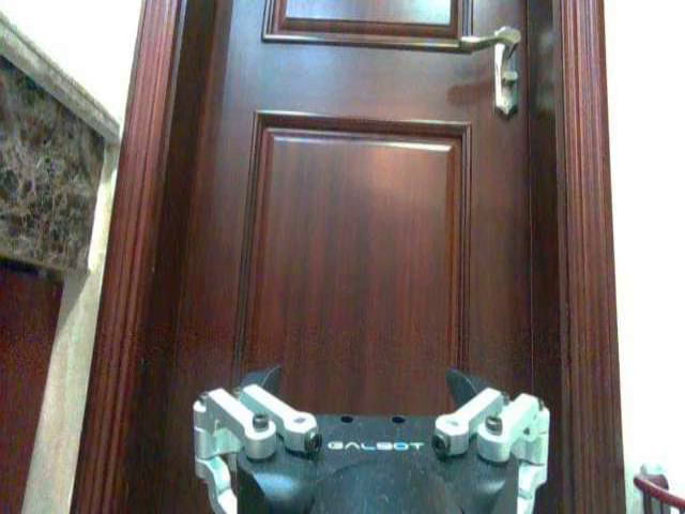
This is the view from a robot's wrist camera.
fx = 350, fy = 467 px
Input: What depth does the camera see the point at (510,285) at?
Output: 65.2 centimeters.
Input: Distance of the point at (536,119) from the lens?
Output: 66.4 centimeters.
Input: Which object, the point at (597,443) or the point at (224,70), has more distance to the camera?
Output: The point at (224,70).
